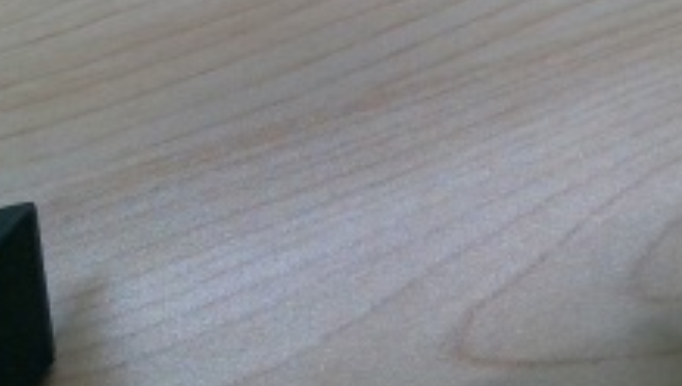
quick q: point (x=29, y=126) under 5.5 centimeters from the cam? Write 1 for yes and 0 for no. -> 0
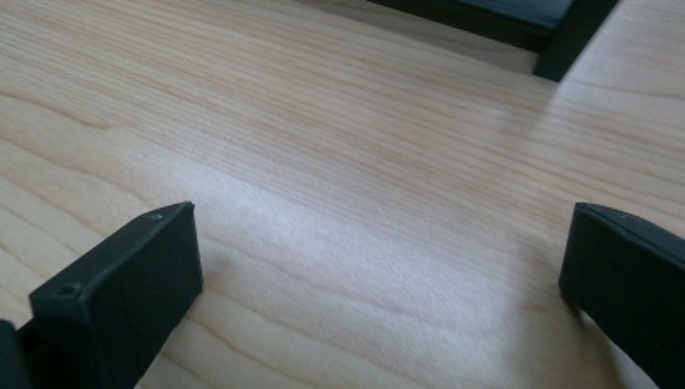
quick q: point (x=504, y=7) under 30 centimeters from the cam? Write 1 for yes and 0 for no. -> 1
